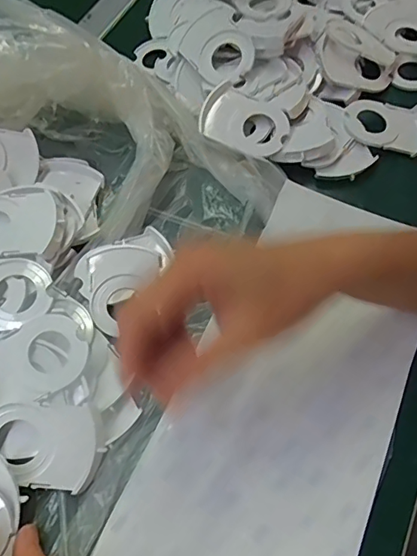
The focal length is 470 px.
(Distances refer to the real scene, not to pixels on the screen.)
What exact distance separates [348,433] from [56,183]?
329 millimetres

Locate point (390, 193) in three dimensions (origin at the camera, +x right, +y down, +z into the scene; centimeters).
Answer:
(16.8, -7.7, 43.2)

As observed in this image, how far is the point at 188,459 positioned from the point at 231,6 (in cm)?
43.0

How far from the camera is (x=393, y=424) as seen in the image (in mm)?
314

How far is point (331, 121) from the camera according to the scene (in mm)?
451

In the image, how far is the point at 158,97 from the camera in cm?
44.9

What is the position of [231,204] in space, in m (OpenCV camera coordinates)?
(0.021, -0.063, 0.421)

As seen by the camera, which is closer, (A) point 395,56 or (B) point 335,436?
(B) point 335,436

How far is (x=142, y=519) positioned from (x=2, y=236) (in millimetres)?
238

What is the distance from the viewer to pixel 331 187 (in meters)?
0.438

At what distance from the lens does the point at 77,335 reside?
33.9cm

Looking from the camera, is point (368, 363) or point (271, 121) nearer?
point (368, 363)

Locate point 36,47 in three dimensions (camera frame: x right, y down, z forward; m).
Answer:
(-0.127, -0.170, 0.377)

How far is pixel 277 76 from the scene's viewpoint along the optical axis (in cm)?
46.6

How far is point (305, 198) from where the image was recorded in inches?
15.87

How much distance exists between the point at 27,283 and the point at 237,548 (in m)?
0.239

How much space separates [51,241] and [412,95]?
0.375m

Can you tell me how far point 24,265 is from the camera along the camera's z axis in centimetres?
36.8

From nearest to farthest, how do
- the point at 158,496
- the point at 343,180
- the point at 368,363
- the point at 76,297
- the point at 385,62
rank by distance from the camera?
the point at 158,496
the point at 368,363
the point at 76,297
the point at 343,180
the point at 385,62

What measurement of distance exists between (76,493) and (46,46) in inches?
12.81

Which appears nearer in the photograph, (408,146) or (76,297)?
(76,297)

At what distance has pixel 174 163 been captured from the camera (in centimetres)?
45.6

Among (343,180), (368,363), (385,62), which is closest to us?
(368,363)
